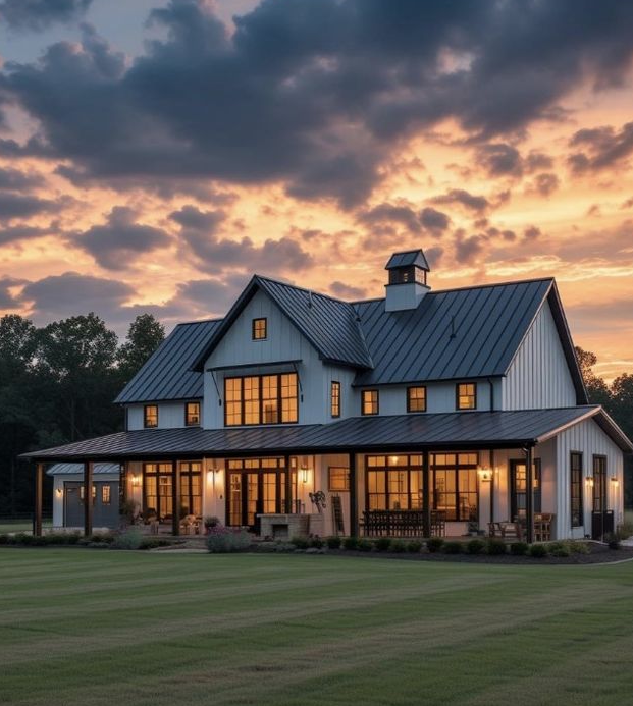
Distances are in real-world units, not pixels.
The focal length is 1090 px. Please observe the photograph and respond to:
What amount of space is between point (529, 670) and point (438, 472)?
2866 cm

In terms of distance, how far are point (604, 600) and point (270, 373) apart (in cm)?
2727

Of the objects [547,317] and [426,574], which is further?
[547,317]

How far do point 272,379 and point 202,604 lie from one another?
2755 cm

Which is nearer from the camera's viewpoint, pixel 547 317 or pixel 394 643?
pixel 394 643

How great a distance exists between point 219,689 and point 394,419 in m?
31.7

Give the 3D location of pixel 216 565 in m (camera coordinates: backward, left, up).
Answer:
(-26.73, 2.44, -5.20)

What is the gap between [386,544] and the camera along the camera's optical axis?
107ft

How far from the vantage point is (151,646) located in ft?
41.7

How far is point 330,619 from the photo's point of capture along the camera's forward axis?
15.1 meters

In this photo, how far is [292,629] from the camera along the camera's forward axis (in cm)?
1414

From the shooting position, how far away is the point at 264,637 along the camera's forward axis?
13.4 meters

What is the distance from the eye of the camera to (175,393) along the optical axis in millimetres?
48710

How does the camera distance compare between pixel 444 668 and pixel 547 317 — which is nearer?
pixel 444 668

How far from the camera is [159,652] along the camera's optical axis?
12.3m

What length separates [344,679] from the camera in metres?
10.7

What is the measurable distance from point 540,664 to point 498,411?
94.1 ft

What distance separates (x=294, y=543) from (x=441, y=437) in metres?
5.89

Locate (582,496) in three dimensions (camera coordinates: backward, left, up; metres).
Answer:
(-39.51, -9.64, -5.21)

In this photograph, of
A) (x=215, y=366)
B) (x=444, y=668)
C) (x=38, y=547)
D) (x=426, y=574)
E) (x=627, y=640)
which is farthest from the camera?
(x=215, y=366)

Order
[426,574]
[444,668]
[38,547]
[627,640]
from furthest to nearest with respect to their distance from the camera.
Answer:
1. [38,547]
2. [426,574]
3. [627,640]
4. [444,668]

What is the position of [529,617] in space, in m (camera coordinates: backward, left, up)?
(-15.45, -3.01, -3.74)

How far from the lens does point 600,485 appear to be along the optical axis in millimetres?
41566
